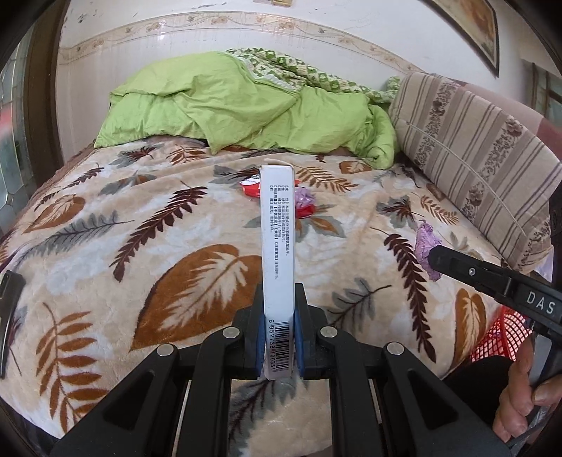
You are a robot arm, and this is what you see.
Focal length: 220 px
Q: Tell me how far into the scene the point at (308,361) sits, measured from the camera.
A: About 6.8 cm.
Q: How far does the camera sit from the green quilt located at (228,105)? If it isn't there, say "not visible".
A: About 52.3 cm.
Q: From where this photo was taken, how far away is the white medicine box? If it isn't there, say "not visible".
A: About 9.0 cm.
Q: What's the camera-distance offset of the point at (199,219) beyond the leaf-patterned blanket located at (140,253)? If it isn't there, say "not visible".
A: About 7.5 cm.
